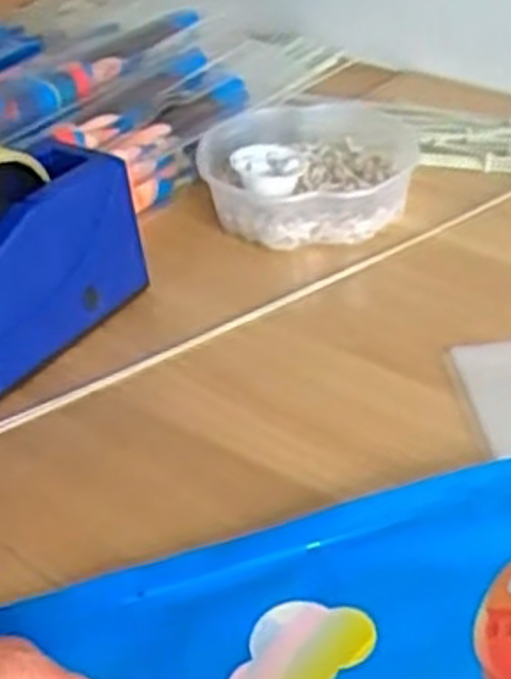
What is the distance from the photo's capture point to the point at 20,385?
24.67 inches

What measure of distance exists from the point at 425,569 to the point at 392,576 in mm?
16

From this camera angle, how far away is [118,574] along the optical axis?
1.629ft

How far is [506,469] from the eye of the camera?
0.534 meters

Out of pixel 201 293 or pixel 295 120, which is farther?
pixel 295 120

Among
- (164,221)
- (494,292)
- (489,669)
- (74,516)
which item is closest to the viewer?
(489,669)

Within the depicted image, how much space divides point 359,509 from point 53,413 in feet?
0.646

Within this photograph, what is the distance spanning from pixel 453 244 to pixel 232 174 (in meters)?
0.165

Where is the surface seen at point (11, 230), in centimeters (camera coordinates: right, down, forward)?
(-13.5, -6.0, 60.8)

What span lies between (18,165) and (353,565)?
30.6 centimetres

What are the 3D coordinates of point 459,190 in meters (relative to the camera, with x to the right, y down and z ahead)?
(0.152, -0.111, 0.795)

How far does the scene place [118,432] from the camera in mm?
605

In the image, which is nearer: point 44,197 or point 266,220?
point 44,197

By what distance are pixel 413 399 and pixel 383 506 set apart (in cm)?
9.1

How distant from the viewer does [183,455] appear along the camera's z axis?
1.899 ft

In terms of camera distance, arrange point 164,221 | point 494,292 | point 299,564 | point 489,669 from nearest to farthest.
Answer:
point 489,669 < point 299,564 < point 494,292 < point 164,221

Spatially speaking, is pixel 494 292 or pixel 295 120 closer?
pixel 494 292

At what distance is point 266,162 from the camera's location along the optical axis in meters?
0.764

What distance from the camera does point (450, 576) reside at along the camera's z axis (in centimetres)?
48.3

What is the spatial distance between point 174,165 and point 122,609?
42.7 cm

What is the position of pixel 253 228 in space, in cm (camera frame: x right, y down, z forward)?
(-0.1, -7.6, 74.6)

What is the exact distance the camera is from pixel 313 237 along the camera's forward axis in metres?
0.741

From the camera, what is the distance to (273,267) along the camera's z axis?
72.3cm
